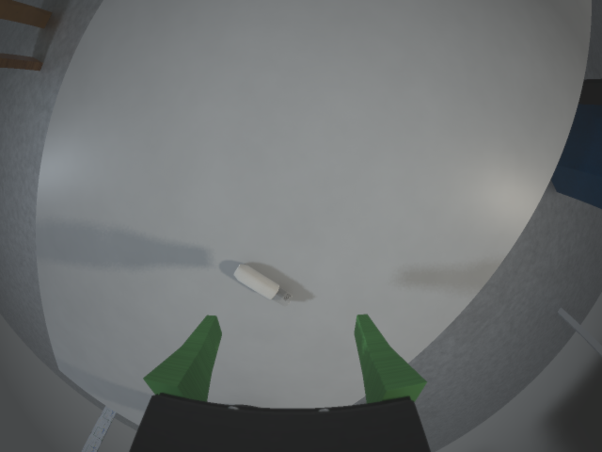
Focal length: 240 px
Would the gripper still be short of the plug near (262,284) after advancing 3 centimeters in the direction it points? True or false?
true
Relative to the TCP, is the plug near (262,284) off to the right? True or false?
false
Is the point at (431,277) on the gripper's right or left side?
right
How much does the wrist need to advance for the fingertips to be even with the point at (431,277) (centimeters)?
7.2 centimeters
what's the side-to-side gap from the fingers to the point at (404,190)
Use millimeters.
94 millimeters to the right
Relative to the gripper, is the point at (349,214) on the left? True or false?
false
